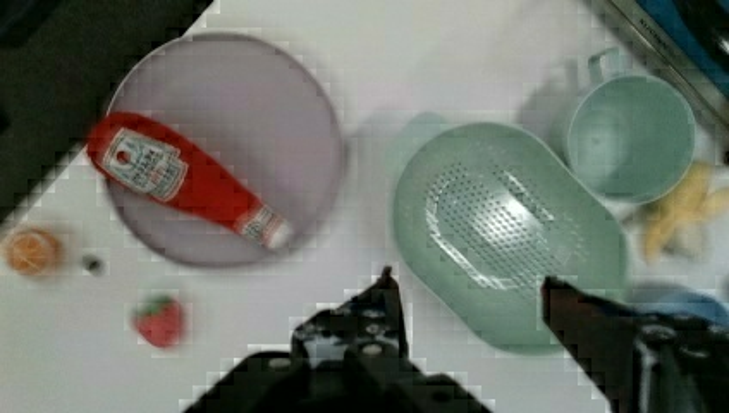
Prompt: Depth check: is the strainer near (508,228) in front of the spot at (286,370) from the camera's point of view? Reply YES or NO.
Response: NO

